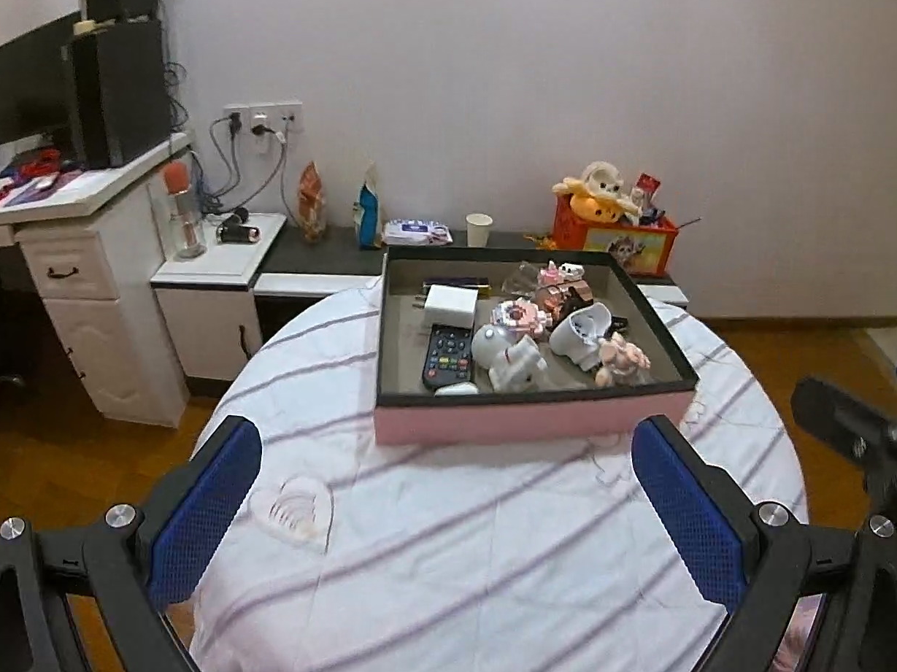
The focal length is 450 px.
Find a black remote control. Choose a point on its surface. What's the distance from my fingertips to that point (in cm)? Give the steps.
Where the fingertips would meet: pixel (441, 406), depth ≈ 13.1 cm
Black remote control: pixel (447, 361), depth ≈ 41.8 cm
Forward = object depth - fingertip depth = 41.8 - 13.1 = 28.7 cm
Right of the fingertips ≈ 0.5 cm
Down from the fingertips ≈ 3.3 cm
Distance = √(forward² + right² + down²) = √(28.7² + 0.5² + 3.3²) = 28.9 cm
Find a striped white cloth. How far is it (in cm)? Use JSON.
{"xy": [495, 601], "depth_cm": 24.1}
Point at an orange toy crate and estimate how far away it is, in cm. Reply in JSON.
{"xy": [641, 252], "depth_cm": 119.8}
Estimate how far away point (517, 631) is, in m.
0.221
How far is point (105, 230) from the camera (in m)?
0.795
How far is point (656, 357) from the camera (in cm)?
42.0
